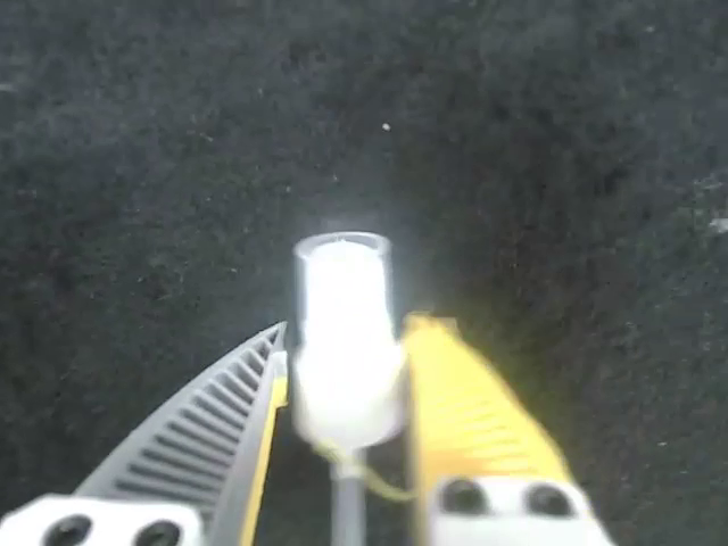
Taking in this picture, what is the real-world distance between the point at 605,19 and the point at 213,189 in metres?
0.082

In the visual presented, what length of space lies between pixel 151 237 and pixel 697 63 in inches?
4.52

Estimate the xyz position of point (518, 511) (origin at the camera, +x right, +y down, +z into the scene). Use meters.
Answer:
(0.024, 0.036, 0.076)

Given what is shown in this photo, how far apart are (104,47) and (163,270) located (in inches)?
1.72

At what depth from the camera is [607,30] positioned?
98 millimetres

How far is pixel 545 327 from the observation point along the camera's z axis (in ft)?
0.397

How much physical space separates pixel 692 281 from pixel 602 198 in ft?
0.100

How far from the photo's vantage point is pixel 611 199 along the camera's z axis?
11.1 cm

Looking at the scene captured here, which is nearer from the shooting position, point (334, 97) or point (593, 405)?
point (334, 97)

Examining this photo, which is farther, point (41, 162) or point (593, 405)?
point (593, 405)

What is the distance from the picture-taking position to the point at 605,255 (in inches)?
4.54

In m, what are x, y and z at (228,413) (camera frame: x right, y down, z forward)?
(-0.023, 0.028, 0.099)

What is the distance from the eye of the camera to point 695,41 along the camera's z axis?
10.0cm

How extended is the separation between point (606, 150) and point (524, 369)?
2.08 inches

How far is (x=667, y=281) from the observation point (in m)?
0.118

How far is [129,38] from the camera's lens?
93 millimetres

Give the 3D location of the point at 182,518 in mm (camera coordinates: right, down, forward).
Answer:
(-23, 35, 72)

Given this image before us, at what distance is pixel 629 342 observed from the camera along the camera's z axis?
0.123m

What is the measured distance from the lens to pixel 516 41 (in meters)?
0.098

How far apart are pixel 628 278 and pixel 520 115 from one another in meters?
0.046
